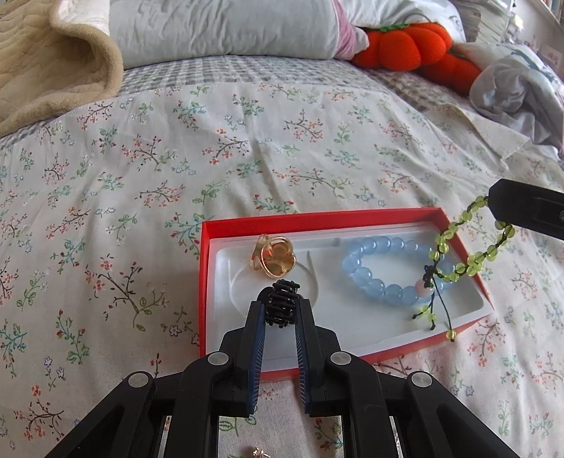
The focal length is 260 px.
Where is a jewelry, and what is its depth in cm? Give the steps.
Pixel: (273, 255)
Edge pixels: (254, 248), (295, 264)
Apparent size = sqrt((295 - 254)**2 + (264 - 248)**2) = 44 px
Real size ~ 2.6 cm
Depth = focal length * real size / apparent size = 260 * 2.6 / 44 = 15.4 cm
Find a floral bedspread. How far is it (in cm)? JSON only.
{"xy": [108, 194], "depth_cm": 24.8}
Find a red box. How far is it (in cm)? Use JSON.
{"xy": [355, 218], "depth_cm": 17.1}
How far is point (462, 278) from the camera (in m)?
0.145
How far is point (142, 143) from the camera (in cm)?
29.9
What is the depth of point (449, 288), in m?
0.144
